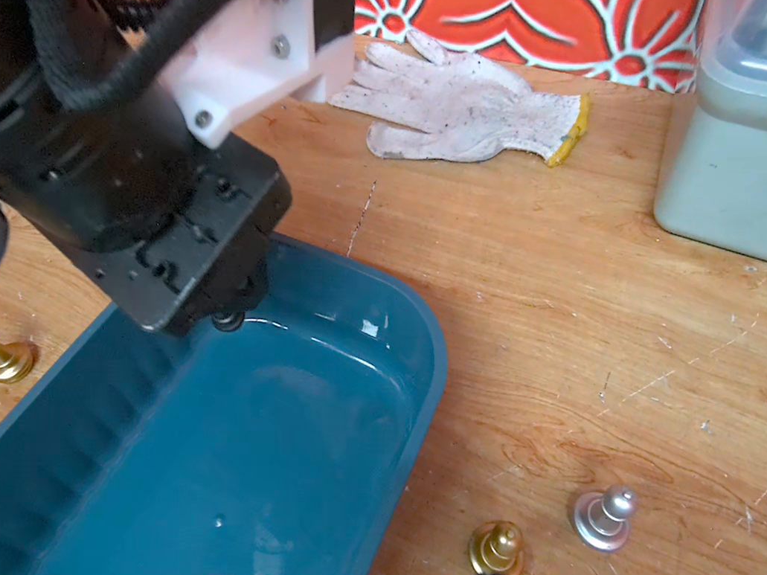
In the depth comparison of the silver pawn at (600, 510) and the glove at (471, 111), the closer one is the silver pawn.
Relative to the camera, the gold pawn at (496, 544) sits at a depth of 21 cm.
